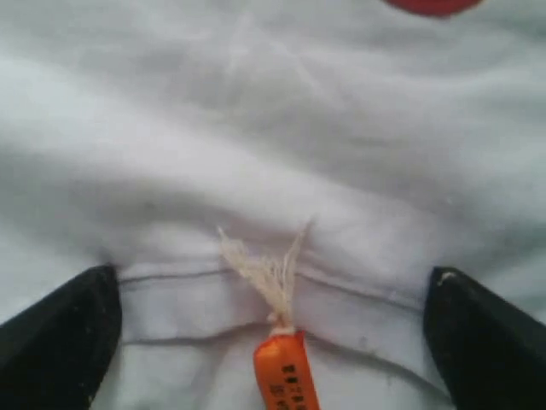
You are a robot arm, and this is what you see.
Q1. please estimate depth for the ribbed collar seen at 188,299
A1. 11.7 centimeters.

Q2. distance from camera to the spot at pixel 357,324?
A2. 12.1 centimeters.

Q3. Range to the spot at pixel 286,115?
A3. 10.8 centimeters.

Q4. How far back from the lens is the spot at pixel 442,161?
A4. 11.1 centimeters.

